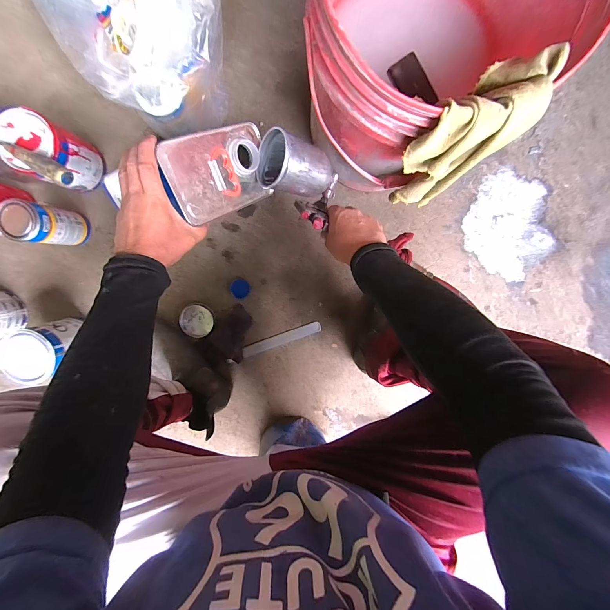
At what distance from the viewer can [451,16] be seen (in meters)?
0.443

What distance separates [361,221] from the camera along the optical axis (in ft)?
1.305

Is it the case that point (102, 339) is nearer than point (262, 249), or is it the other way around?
point (102, 339)

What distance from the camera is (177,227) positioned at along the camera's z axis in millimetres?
361

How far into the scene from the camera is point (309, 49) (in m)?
0.337

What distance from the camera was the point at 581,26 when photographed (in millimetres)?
313

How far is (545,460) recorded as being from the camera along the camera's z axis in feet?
0.566

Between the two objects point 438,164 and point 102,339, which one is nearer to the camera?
point 102,339

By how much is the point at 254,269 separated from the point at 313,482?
48.1 centimetres

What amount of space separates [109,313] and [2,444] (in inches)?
5.80

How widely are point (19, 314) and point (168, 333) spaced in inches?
12.72

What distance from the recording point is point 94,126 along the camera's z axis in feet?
1.956

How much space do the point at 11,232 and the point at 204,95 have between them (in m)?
0.419

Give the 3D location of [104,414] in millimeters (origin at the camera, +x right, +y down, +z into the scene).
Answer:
(-187, 102, 264)

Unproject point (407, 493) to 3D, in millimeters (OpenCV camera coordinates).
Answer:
(116, 214, 320)

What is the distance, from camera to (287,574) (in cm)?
18.3

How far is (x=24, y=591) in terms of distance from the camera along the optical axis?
15.9 cm

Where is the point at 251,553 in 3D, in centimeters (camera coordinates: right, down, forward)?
(-3.7, 17.3, 19.7)

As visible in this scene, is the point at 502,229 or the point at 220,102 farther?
the point at 502,229

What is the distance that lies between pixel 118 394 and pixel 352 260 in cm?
30.0

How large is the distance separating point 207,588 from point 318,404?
54.6cm

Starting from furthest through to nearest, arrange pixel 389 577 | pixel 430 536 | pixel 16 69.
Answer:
pixel 16 69
pixel 430 536
pixel 389 577

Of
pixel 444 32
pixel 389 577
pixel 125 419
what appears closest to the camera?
pixel 389 577
